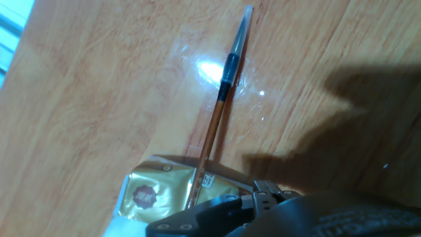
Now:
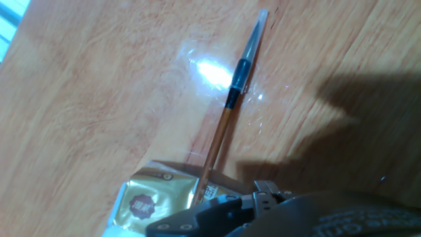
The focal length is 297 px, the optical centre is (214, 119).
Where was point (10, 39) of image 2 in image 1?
[13, 49]
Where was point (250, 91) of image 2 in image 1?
[241, 83]
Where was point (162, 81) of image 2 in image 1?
[157, 80]
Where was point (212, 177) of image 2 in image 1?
[210, 167]
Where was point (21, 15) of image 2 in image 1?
[22, 26]
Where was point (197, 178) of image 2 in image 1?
[194, 168]
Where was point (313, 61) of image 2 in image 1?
[298, 51]
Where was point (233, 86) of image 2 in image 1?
[223, 80]
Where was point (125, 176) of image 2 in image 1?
[128, 171]
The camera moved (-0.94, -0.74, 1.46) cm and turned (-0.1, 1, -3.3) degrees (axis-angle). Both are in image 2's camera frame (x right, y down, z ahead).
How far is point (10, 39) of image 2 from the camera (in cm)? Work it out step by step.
Match in image 1: (13, 49)
Lens distortion: small
With the camera's turn undone = (13, 49) rotated by (0.1, -1, 3.3) degrees = (10, 36)
Shift in y = 36 - 39 = -3 px, too small to triangulate
Depth ≈ 28.8 cm
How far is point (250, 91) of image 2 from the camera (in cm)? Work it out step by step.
Match in image 1: (241, 83)
Lens distortion: small
With the camera's turn undone = (241, 83) rotated by (0.1, -1, 3.3) degrees = (238, 84)
Shift in x = 238 - 250 = -12 px
Pixels from centre = 238 - 214 = 24 px
Depth = (focal length * move right - pixels from centre * move ahead) / shift = (297 * (-0.94) - 24 * 1.46) / (-12) = (-279.18 - 35.04) / (-12) = -314.22 / (-12) = 26.2 cm
